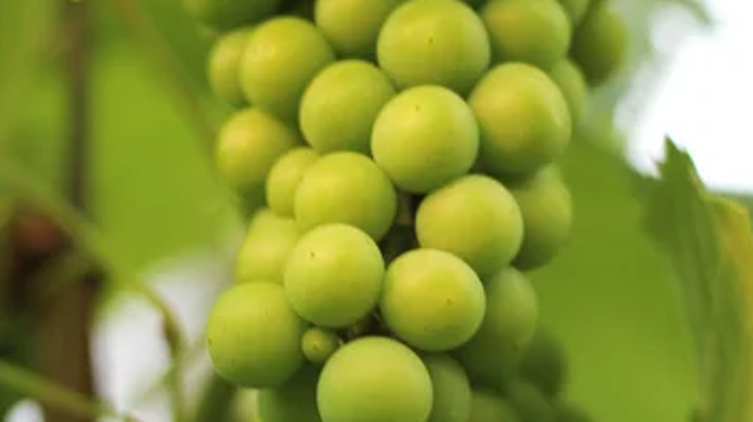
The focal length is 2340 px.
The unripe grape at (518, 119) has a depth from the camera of 313mm.
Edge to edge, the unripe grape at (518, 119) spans 15mm.
